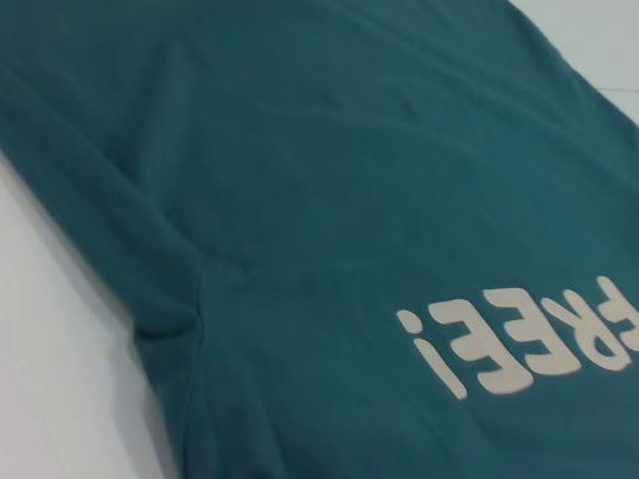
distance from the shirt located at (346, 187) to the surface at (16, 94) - 6.4 in
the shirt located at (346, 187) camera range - 15.3 in
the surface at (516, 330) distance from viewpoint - 14.4 in
